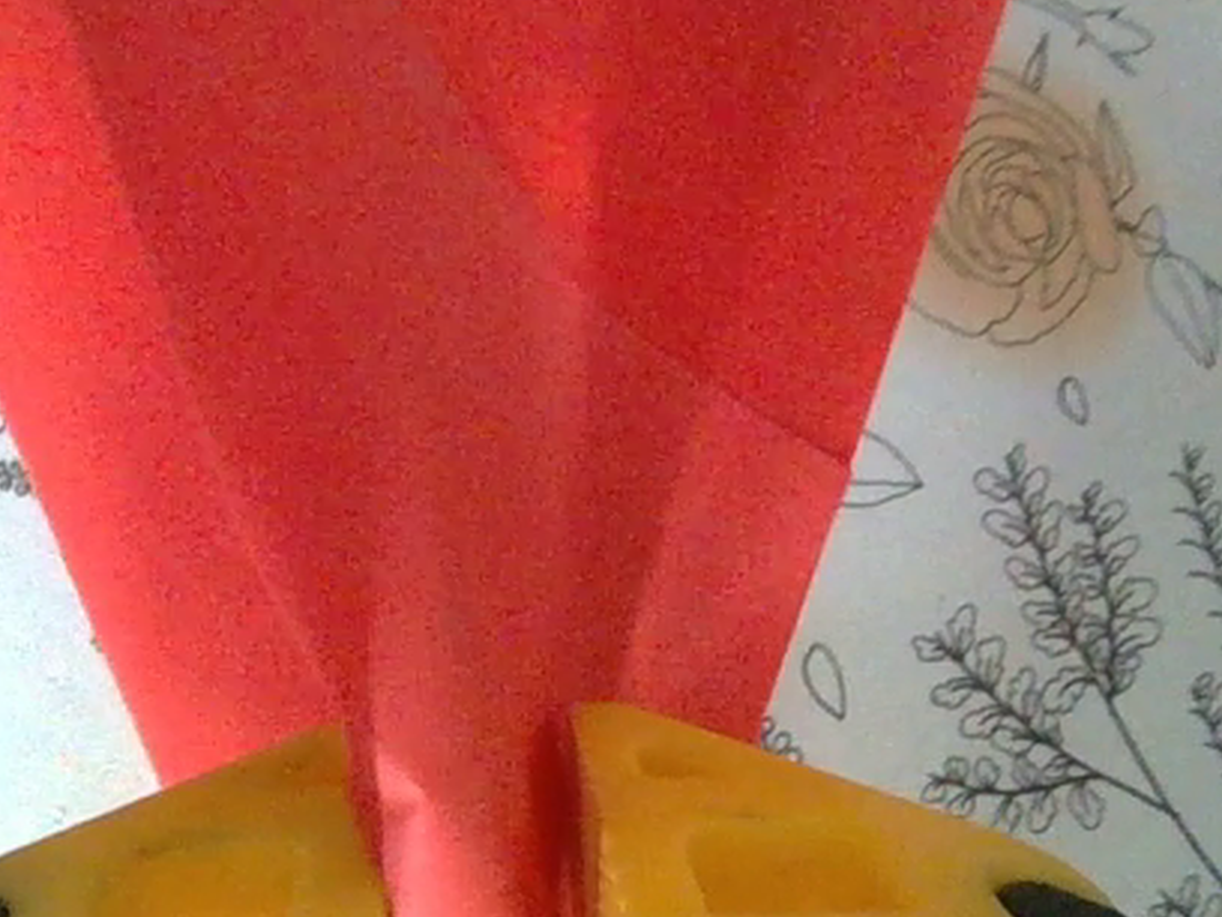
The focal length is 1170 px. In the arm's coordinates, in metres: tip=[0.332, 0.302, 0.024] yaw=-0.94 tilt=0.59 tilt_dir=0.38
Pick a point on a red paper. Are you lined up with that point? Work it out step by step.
Red paper: at (423, 31)
Where the gripper would land: (496, 762)
Offset right in the picture: about -0.005 m
Offset up in the picture: about 0.062 m
Picture right, in the arm's axes = (cos(yaw), sin(yaw)) = (cos(-0.94), sin(-0.94)) = (0.590, -0.808)
Picture up, in the arm's axes = (-sin(yaw), cos(yaw)) = (0.808, 0.590)
Move = offset right * picture right + offset up * picture up = -0.005 * (0.590, -0.808) + 0.062 * (0.808, 0.590) = (0.047, 0.041) m
Goal = tip + move = (0.332, 0.302) + (0.047, 0.041) = (0.379, 0.343) m
Length of the move = sqrt(0.047^2 + 0.041^2) = 0.062 m
Lined up (within 0.02 m)? 0.062 >= 0.02, so no
